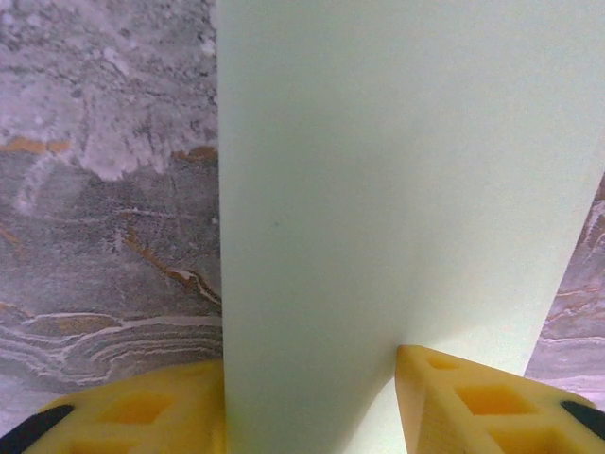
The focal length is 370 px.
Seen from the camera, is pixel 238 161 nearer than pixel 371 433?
Yes

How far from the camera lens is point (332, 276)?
80mm

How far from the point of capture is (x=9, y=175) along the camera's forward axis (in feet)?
0.200

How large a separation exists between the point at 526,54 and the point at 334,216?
4.9 centimetres

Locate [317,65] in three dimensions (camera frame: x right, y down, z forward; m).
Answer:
(0.002, -0.028, 0.064)

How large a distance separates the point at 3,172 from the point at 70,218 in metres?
0.012

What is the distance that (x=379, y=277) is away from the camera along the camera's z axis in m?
0.083

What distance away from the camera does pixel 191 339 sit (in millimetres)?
82

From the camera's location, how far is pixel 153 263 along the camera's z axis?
2.87 inches

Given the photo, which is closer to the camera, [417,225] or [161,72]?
[161,72]

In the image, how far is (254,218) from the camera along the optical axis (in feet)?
0.235

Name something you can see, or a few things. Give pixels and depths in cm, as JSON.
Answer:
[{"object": "paper", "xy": [397, 170], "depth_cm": 7.4}]

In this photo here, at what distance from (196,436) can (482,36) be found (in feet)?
0.295

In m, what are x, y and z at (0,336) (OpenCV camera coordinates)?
(-0.060, 0.021, 0.072)

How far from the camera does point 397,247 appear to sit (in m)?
0.081

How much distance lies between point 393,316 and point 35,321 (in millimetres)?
76

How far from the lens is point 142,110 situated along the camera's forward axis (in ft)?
0.202
